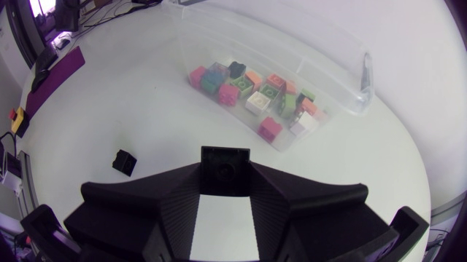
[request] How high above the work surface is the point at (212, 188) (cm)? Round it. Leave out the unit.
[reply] 13
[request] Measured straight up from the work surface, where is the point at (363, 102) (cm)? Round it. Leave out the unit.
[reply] 17
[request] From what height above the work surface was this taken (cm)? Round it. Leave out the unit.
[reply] 24
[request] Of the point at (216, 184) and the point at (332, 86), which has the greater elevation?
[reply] point at (332, 86)
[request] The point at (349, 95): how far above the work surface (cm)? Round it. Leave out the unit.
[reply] 17
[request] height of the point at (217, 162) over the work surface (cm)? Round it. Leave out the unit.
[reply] 14
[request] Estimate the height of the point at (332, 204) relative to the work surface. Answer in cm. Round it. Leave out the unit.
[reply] 20
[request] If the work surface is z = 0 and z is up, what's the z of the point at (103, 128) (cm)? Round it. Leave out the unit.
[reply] 0
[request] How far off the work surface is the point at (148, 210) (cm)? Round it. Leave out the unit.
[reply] 20
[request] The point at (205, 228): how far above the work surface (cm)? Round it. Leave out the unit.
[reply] 0
